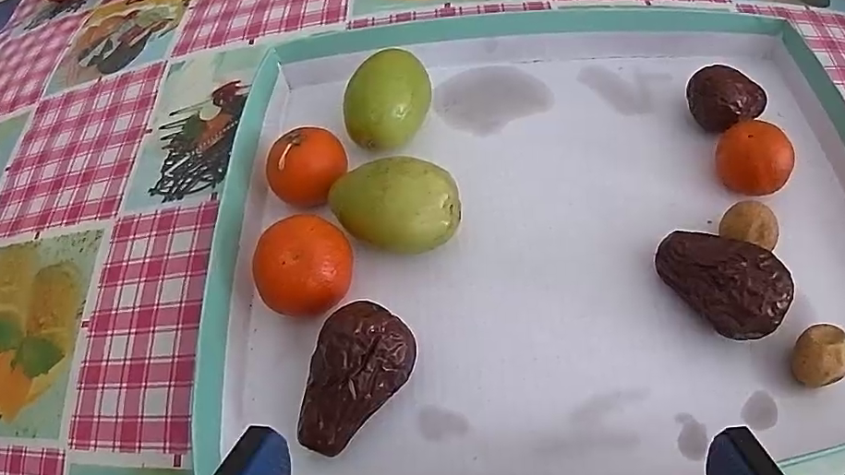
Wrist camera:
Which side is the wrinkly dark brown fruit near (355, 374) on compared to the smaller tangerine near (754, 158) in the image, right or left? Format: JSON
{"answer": "left"}
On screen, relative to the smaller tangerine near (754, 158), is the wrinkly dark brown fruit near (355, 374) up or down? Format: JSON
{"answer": "down"}
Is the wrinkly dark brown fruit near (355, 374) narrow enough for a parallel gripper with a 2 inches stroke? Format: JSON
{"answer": true}
